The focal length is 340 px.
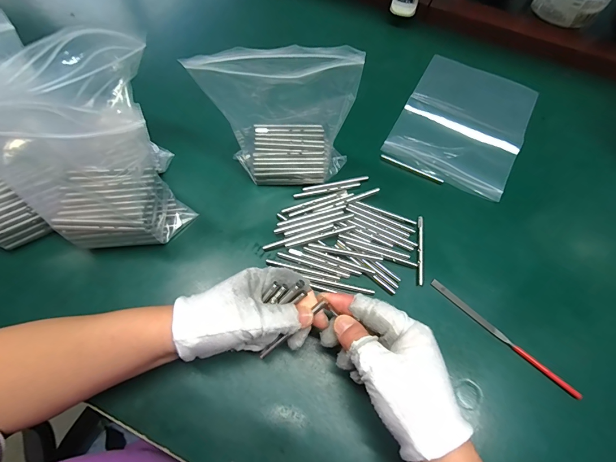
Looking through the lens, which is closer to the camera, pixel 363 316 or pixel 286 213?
pixel 363 316

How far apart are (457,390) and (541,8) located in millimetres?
521

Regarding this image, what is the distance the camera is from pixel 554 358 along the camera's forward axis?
33.0 cm

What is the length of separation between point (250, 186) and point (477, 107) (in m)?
0.317

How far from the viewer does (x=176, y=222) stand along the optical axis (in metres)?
0.368

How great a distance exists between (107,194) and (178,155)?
10.6 centimetres

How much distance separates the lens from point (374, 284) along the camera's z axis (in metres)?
0.344

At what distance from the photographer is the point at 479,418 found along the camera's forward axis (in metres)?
0.298

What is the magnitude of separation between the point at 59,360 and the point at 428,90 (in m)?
0.493

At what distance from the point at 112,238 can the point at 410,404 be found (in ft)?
0.993

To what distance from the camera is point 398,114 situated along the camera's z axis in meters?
0.432

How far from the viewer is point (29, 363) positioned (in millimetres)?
249

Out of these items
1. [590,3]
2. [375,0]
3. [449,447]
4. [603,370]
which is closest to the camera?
[449,447]

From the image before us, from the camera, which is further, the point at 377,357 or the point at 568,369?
the point at 568,369

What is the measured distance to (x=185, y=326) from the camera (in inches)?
10.17

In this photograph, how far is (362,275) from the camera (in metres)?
0.348

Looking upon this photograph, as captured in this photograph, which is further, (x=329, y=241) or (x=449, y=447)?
(x=329, y=241)

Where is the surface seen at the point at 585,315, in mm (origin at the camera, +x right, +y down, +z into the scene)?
(283, 86, 342)

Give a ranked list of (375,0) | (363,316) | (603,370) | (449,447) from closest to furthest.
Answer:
(449,447)
(363,316)
(603,370)
(375,0)

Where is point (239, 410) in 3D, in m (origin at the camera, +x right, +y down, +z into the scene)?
(-0.061, 0.160, 0.299)

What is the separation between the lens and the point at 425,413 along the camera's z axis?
0.219 m

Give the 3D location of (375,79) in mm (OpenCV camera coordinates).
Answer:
(93, -209, 463)

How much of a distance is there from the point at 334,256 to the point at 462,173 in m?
0.186
